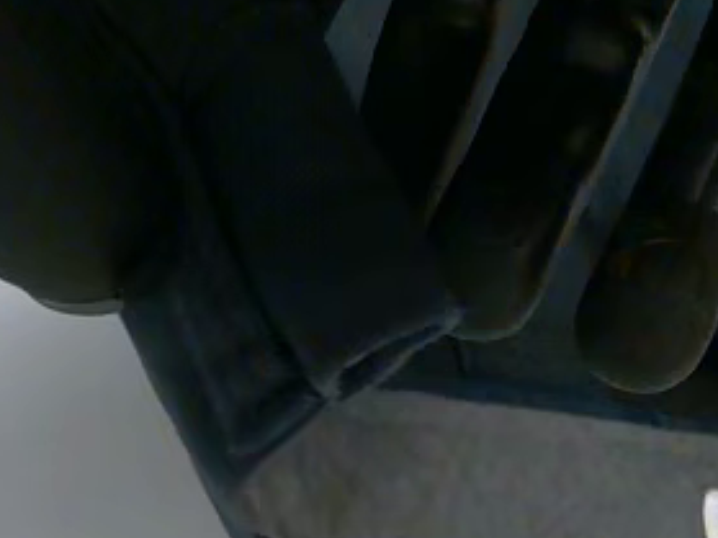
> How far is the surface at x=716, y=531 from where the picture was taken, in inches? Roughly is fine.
I'd say 11 in.
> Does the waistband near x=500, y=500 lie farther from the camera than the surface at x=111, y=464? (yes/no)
Yes
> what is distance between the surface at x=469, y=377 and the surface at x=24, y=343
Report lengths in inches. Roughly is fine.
About 4 in.
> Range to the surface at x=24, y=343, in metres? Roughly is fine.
Roughly 0.22 m from the viewpoint.
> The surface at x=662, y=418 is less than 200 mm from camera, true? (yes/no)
No
